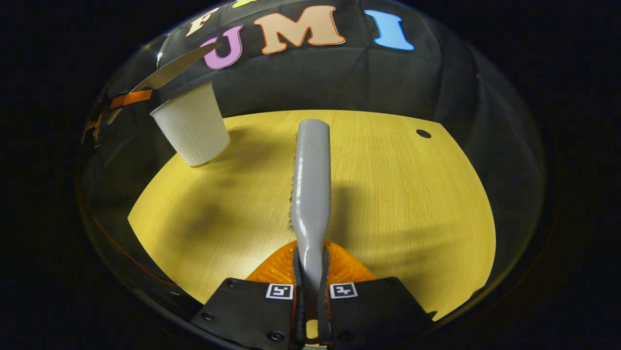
- true distance the yellow desktop seen at (x=398, y=194) to the small grey broom seen at (x=311, y=180): 179 millimeters
- nearer item, the yellow desktop seen at (x=398, y=194) vs the bin seen at (x=191, y=129): the yellow desktop
- Euclidean distance the surface at (x=334, y=160) to the bin seen at (x=191, y=129): 338 millimeters
- depth of the small grey broom seen at (x=311, y=180): 130 millimeters
- distance camera to the surface at (x=404, y=274): 149 millimeters
- the surface at (x=171, y=191) to the surface at (x=335, y=137) dist: 453 millimeters
